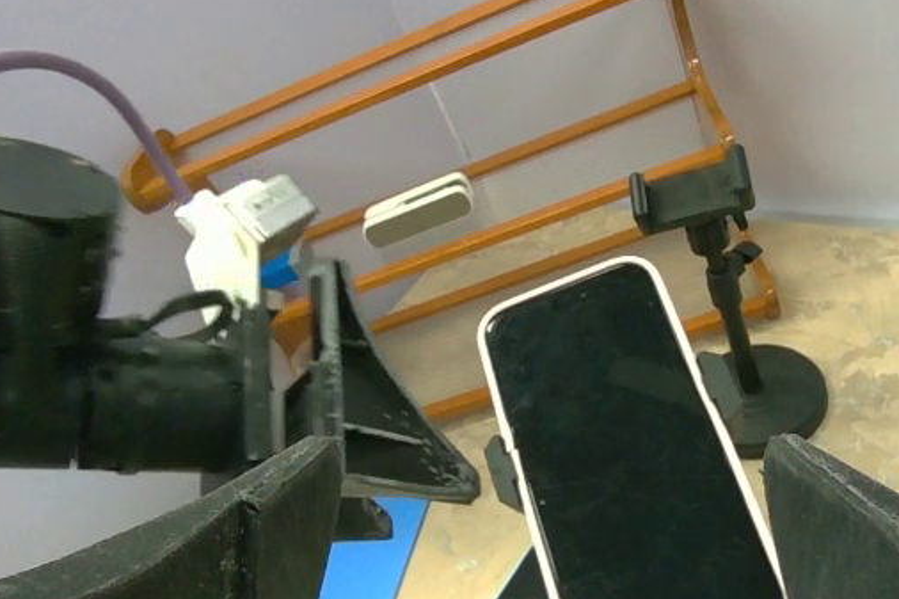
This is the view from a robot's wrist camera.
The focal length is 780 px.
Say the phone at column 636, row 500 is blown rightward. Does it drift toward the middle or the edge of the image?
the edge
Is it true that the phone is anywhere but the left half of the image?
yes
